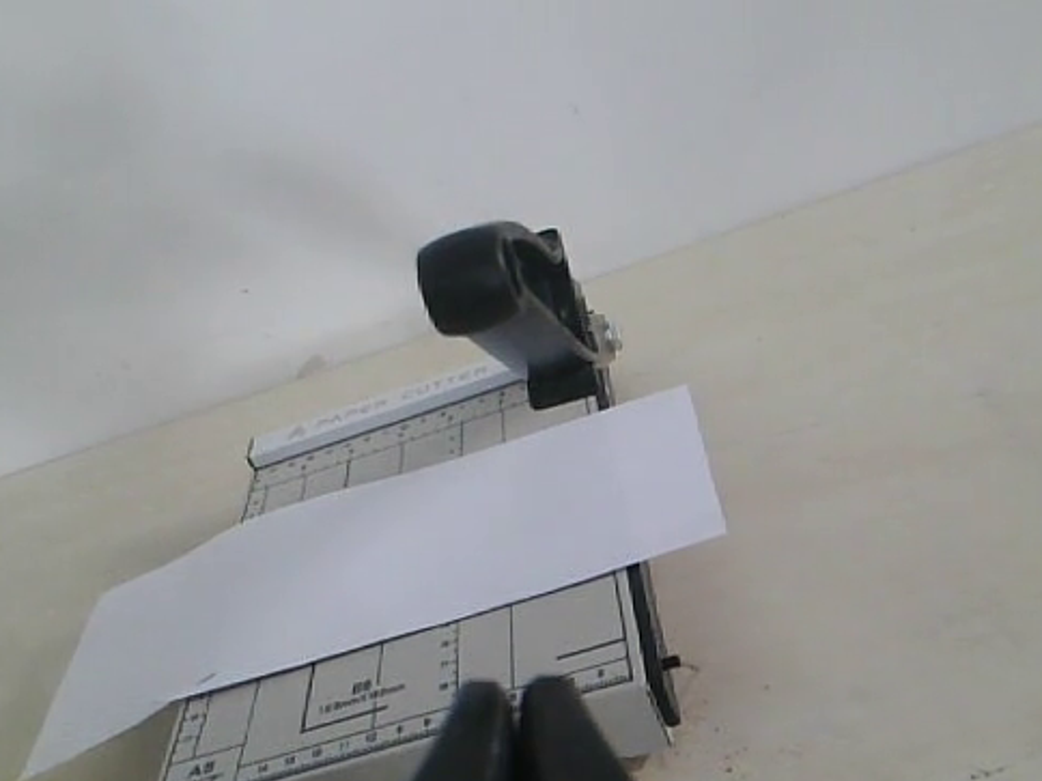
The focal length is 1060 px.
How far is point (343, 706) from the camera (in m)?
0.368
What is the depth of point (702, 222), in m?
0.618
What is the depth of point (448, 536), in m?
0.421
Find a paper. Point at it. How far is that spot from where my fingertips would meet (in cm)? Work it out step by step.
Where the fingertips would meet: pixel (515, 750), depth ≈ 12.0 cm
Paper: pixel (526, 517), depth ≈ 41.2 cm
Forward = object depth - fingertip depth = 41.2 - 12.0 = 29.2 cm
Right of the fingertips ≈ 0.3 cm
Down from the fingertips ≈ -1.3 cm
Distance = sqrt(forward^2 + right^2 + down^2) = sqrt(29.2^2 + 0.3^2 + (-1.3)^2) = 29.2 cm
